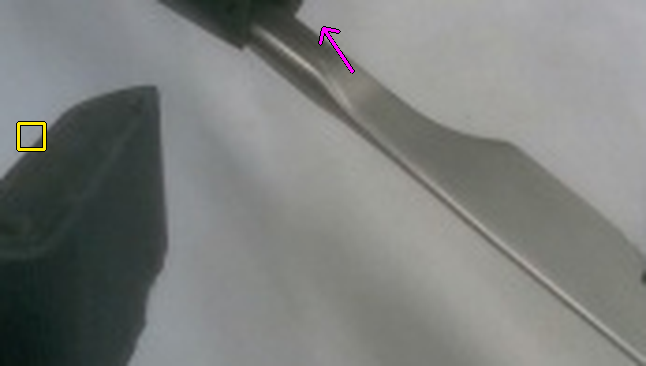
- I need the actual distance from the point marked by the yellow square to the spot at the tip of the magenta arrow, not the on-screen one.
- 8.0 cm
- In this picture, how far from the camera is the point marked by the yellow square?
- 19.1 cm
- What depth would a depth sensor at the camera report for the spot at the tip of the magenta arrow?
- 21.8 cm
